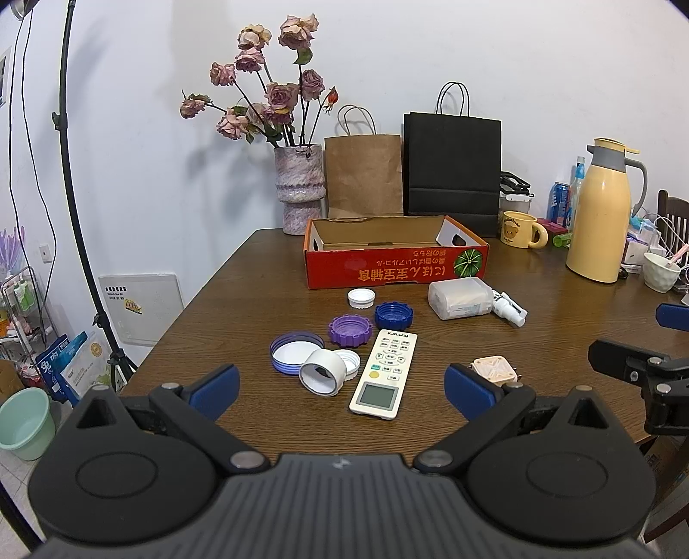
Prompt: Distance of the spot at pixel column 500, row 373 from camera < 200 mm? Answer in JSON.
Response: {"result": false}

Prompt: 15 mm — is the spot at pixel column 528, row 532 closer than that to the camera? Answer in JSON.
Response: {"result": false}

Prompt: What distance is the spot at pixel column 318, row 128 from the camera at (millimeters)? Answer in JSON.
Response: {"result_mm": 812}

